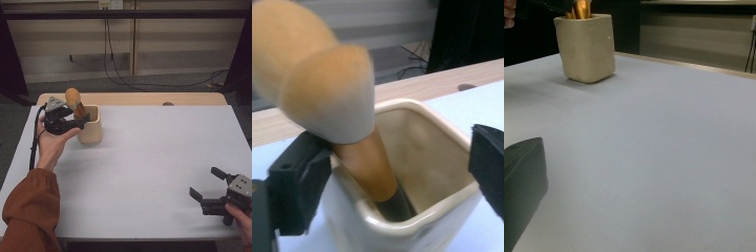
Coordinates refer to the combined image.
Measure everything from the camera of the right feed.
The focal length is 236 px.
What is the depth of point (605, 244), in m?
0.158
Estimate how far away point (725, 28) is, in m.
1.397
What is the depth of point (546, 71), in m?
0.508
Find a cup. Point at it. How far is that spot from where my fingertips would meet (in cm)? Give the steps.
Where the fingertips would meet: pixel (657, 143), depth ≈ 11.2 cm
Cup: pixel (586, 49), depth ≈ 39.3 cm
Forward = object depth - fingertip depth = 39.3 - 11.2 = 28.1 cm
Right of the fingertips ≈ -9.6 cm
Down from the fingertips ≈ -14.1 cm
Straight-line distance = √(forward² + right² + down²) = √(28.1² + (-9.6)² + (-14.1)²) = 32.9 cm
